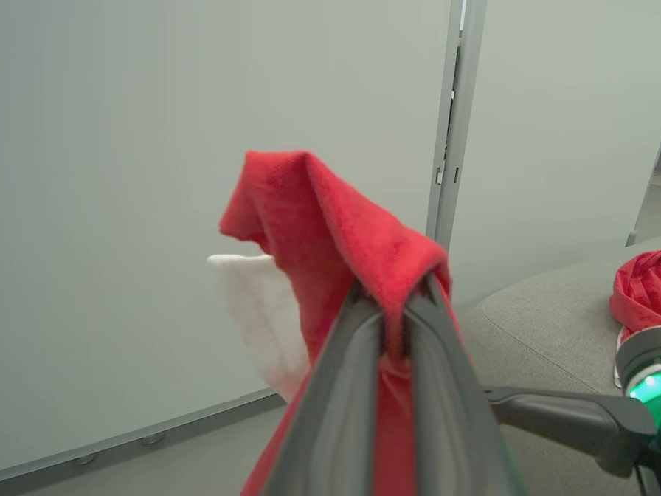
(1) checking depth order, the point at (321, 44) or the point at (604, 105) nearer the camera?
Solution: point at (321, 44)
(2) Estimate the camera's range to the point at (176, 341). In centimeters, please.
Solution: 61.7
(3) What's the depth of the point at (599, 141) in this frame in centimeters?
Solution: 89.1
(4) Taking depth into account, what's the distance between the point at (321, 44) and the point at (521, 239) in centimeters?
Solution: 71.1
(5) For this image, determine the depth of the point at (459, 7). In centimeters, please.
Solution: 58.8
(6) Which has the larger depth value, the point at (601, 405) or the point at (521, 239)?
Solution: point at (521, 239)
